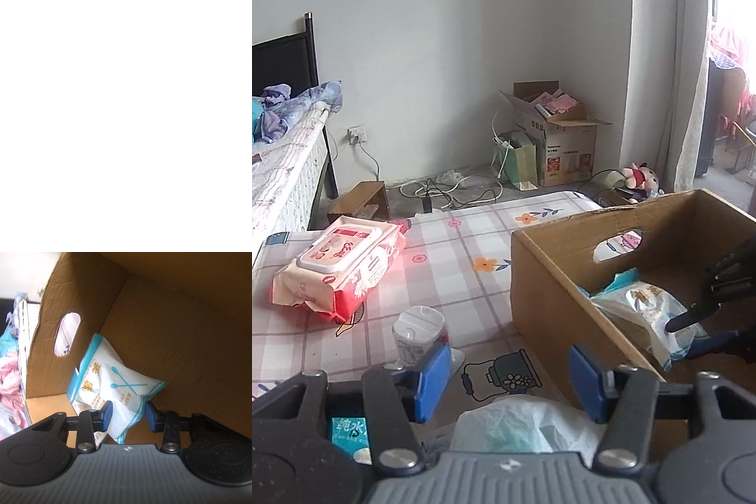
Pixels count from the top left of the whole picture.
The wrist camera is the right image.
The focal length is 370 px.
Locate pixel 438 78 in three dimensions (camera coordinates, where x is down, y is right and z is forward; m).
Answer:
(-0.891, -0.336, 1.730)

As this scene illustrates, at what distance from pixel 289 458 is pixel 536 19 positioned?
210.6cm

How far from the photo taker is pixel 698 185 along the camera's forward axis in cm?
191.2

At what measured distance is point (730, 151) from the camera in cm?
220.9

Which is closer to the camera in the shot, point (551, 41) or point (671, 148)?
point (671, 148)

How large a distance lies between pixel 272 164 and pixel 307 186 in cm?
30.1

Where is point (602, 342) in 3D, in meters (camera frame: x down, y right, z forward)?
(0.062, 0.068, 0.246)

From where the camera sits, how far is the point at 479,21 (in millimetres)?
1630

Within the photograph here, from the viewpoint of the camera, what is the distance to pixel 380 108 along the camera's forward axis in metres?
1.711

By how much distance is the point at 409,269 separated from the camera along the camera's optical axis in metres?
0.499

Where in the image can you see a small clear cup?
(418, 331)

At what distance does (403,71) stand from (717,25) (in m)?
2.185

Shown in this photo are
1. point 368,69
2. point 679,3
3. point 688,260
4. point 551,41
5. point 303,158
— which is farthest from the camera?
point 551,41

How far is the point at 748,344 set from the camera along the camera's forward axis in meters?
0.297

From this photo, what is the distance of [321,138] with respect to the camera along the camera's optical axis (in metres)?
1.452

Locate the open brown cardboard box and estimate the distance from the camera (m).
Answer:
[545,292], 0.312 m

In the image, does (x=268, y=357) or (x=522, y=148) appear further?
(x=522, y=148)

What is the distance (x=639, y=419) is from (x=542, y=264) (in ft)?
0.776

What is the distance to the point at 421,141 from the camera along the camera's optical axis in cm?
188.0

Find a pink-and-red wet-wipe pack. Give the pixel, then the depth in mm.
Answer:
(341,267), 411 mm

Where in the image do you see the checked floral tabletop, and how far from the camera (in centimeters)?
(455, 267), 50.1 centimeters
